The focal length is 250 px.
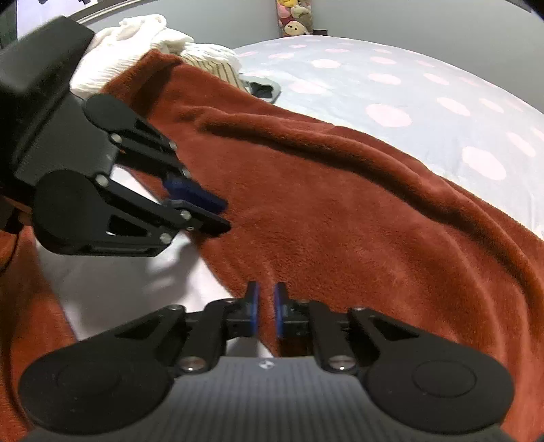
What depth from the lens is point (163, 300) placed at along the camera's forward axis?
15.4cm

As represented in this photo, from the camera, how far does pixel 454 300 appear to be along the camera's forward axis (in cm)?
11.8

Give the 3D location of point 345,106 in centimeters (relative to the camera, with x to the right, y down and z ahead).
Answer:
(10.4, -16.7, 30.9)

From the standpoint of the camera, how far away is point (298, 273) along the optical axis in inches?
5.99

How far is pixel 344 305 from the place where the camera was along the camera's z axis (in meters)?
0.132

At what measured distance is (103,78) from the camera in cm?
27.0

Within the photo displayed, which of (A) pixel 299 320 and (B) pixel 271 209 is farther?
(B) pixel 271 209

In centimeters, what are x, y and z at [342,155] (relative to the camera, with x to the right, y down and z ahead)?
(5.9, -6.0, 19.5)

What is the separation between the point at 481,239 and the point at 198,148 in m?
0.270

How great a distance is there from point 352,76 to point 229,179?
1.196 feet

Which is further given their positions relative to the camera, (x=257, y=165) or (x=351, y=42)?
(x=351, y=42)

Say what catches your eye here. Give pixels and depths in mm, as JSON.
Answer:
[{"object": "rust-red fleece garment", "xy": [340, 211], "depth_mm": 174}]

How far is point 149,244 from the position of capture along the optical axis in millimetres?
127

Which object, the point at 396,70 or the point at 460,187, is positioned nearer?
the point at 460,187

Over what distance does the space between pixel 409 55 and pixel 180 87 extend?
0.729m

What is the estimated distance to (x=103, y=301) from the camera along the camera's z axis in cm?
15.5

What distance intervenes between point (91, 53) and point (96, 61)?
0.101 feet

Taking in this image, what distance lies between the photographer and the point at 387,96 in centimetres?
33.2
